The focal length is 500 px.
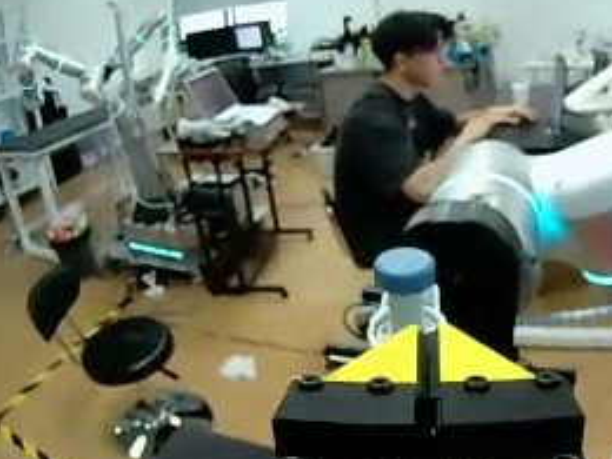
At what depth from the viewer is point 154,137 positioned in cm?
264.0

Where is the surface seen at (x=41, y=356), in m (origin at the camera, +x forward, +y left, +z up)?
(2.081, 1.271, -0.634)

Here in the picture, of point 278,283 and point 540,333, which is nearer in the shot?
point 540,333

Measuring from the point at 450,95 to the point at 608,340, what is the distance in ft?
7.30

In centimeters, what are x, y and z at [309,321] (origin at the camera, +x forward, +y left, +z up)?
(213.5, -0.6, -39.5)

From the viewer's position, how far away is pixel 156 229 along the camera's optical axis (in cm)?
246.3

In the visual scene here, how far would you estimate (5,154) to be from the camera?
2.62 metres

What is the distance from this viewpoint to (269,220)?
10.215 ft

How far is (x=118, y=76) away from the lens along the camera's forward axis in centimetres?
281.1

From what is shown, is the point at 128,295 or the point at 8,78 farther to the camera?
the point at 8,78

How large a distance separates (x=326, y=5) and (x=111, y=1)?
9.672 ft

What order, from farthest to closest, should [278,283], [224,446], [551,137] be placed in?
[278,283], [551,137], [224,446]

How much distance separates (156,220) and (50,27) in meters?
3.15

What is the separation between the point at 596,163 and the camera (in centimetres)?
33.3

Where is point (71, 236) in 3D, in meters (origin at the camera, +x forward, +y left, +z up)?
(2.579, 1.313, -0.088)

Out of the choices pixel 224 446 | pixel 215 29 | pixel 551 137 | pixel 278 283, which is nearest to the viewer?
pixel 224 446

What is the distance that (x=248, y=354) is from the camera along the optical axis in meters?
1.99

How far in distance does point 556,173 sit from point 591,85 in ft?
5.68

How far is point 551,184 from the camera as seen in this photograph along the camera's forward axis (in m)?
0.37

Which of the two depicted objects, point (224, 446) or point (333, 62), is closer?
point (224, 446)

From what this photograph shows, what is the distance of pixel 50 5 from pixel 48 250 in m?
2.77

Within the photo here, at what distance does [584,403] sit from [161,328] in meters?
1.37

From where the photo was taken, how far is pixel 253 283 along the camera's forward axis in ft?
8.10
